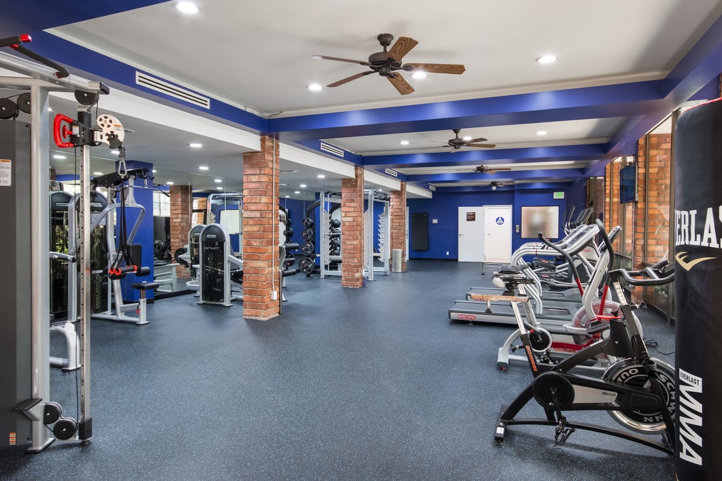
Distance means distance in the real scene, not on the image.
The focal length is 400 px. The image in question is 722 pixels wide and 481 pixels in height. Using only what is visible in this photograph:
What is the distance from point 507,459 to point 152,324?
14.3 feet

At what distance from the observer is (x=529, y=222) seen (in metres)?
12.3

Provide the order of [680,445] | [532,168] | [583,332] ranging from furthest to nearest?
[532,168] > [583,332] > [680,445]

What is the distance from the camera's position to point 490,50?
122 inches

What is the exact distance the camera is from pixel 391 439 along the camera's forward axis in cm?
226

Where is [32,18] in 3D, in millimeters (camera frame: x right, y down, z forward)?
(-1601, -1085, 1931)

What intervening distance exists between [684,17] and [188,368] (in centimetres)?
447

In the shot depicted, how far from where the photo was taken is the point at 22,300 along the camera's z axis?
212 cm

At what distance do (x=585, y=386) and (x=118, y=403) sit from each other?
9.69 ft

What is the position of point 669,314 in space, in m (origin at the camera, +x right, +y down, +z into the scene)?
(3.72, 0.89, 4.77)

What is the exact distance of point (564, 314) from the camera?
5.05m

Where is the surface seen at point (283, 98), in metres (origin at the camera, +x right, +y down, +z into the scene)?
(-0.84, -1.54, 4.28)

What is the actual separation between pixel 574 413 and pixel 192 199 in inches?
275

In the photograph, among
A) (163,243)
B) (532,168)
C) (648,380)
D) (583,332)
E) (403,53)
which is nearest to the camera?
(648,380)

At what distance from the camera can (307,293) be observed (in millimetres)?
7203

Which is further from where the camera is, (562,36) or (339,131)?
(339,131)

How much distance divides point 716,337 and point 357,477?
1566 mm

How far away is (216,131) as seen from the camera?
4402mm

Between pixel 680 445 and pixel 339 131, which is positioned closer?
pixel 680 445

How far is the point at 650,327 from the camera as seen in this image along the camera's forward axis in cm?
469

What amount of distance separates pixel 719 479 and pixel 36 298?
3.06 meters

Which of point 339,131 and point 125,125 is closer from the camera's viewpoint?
point 125,125

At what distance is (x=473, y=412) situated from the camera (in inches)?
102
